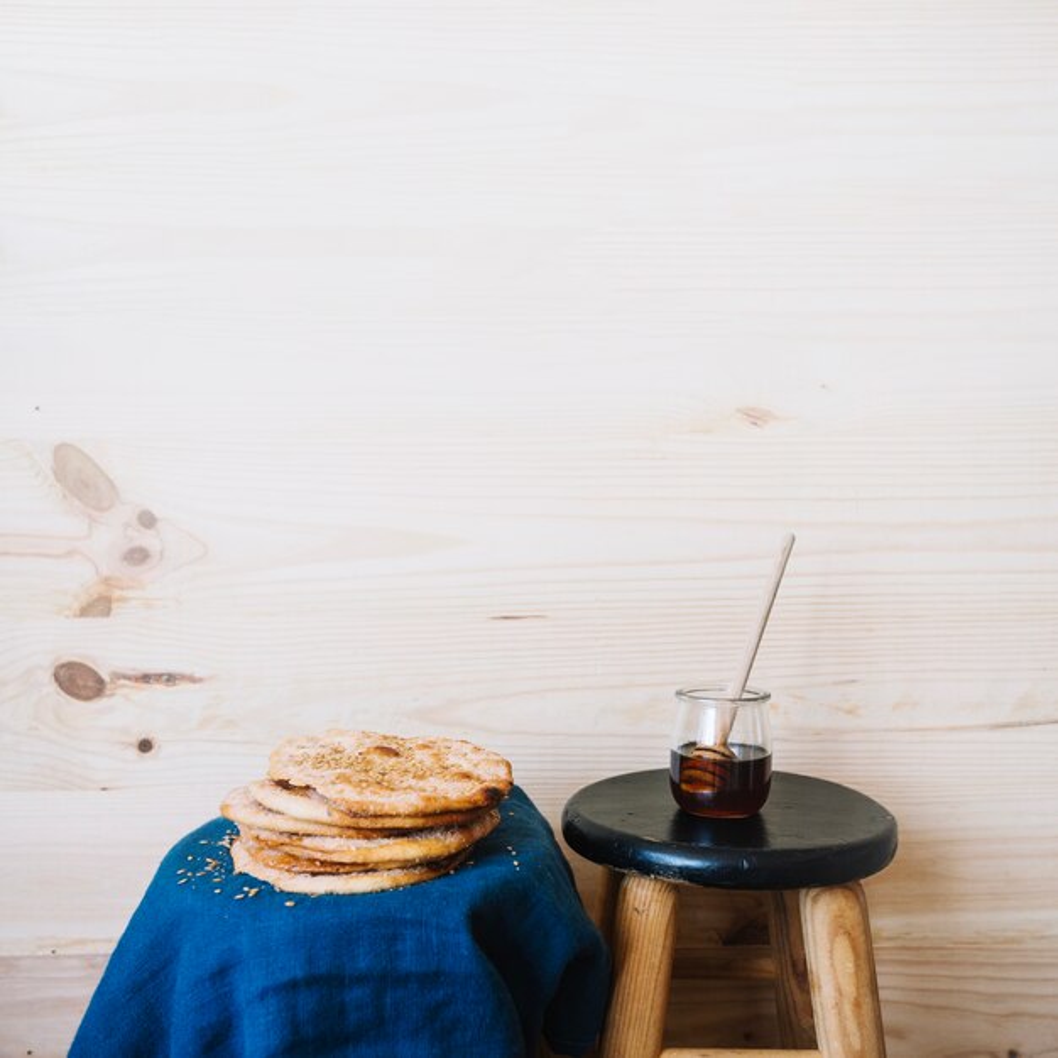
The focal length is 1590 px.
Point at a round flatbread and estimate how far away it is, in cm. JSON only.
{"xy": [382, 847], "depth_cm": 110.1}
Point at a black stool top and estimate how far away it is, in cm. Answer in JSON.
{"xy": [732, 847], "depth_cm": 117.4}
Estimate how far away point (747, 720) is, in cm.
126.2
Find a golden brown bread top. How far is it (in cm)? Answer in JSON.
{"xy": [392, 773], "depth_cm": 116.3}
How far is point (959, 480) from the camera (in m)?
1.45
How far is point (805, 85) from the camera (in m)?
1.44
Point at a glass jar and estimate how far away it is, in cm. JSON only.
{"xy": [720, 752], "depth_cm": 124.8}
